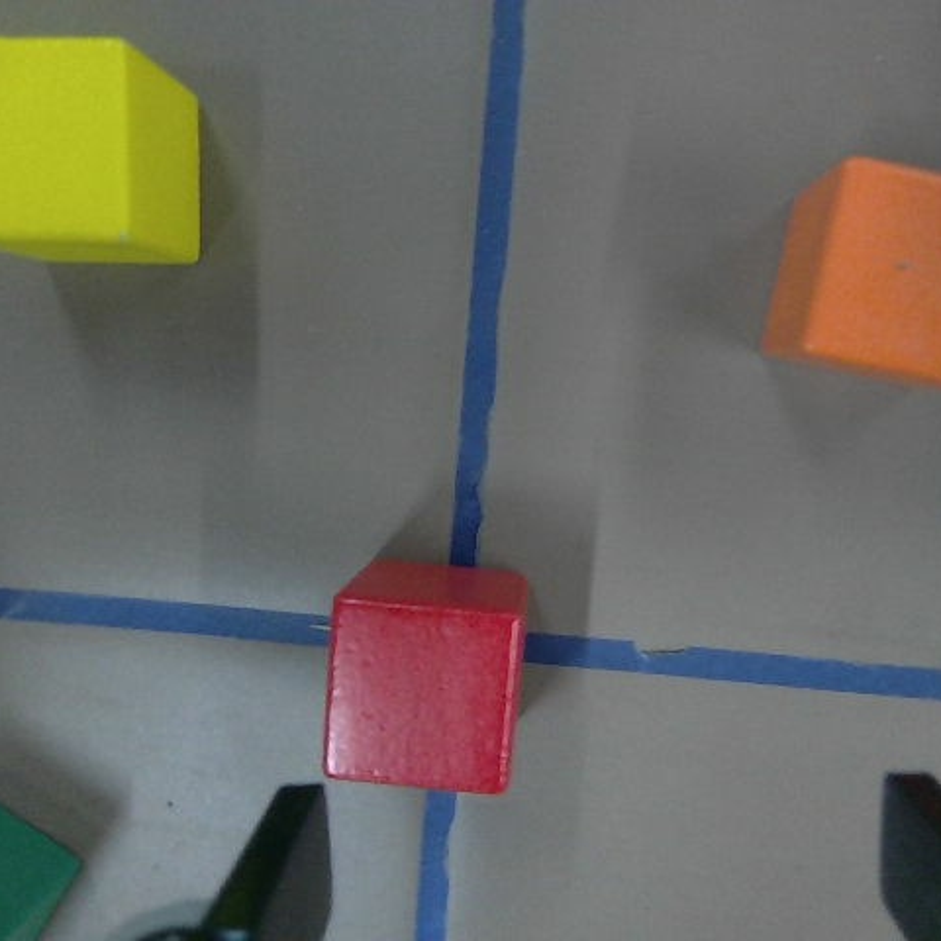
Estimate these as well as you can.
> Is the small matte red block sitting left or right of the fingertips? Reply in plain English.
The side of the gripper that the small matte red block is on is the left.
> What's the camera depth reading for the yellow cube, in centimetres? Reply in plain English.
Seen from the camera, the yellow cube lies at a depth of 22.3 centimetres.
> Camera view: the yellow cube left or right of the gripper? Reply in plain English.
To line up with the yellow cube, the gripper must shift left.
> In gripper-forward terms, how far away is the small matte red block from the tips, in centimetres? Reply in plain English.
Counting only the direction the gripper points, the small matte red block is ahead of the jaw tips by 7.4 centimetres.
